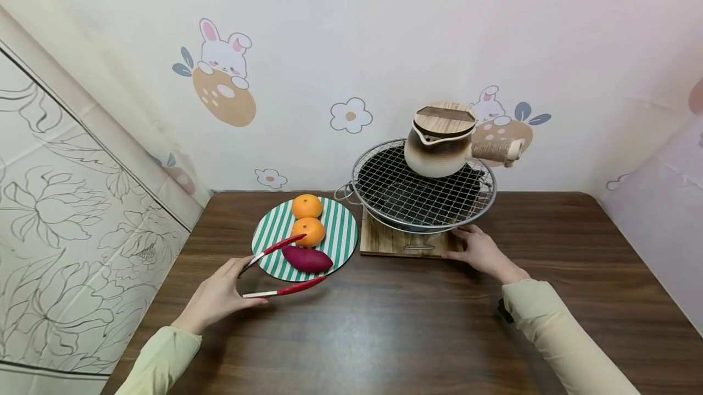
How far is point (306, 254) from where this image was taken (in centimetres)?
53.1

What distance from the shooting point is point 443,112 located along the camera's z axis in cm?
41.3

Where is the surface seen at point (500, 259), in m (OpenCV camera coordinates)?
(0.268, 0.115, 0.433)

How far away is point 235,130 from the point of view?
0.707 m

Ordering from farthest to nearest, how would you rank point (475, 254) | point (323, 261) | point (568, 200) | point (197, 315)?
point (568, 200) > point (323, 261) > point (475, 254) > point (197, 315)

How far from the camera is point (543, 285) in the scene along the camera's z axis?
14.75 inches

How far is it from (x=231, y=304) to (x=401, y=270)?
33.1 cm

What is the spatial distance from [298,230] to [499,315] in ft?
1.383

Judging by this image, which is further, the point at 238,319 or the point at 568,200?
the point at 568,200

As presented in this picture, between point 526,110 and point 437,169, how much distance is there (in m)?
0.216

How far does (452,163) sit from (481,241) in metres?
0.171

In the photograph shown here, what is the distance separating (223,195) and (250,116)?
1.038ft

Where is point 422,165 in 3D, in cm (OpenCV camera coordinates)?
(14.0, -6.4, 45.1)

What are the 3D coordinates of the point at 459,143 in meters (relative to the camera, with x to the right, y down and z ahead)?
(0.195, -0.102, 0.429)

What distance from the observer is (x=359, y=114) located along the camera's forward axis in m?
0.527

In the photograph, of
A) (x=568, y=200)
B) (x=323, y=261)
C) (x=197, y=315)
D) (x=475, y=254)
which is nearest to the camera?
(x=197, y=315)

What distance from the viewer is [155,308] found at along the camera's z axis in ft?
1.769

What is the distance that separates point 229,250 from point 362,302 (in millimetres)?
336

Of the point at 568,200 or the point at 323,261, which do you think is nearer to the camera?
the point at 323,261

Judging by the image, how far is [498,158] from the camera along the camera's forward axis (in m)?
0.407

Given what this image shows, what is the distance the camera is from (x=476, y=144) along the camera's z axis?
0.428 meters

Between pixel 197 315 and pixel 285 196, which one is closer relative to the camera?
pixel 197 315

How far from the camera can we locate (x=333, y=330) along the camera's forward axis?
473mm
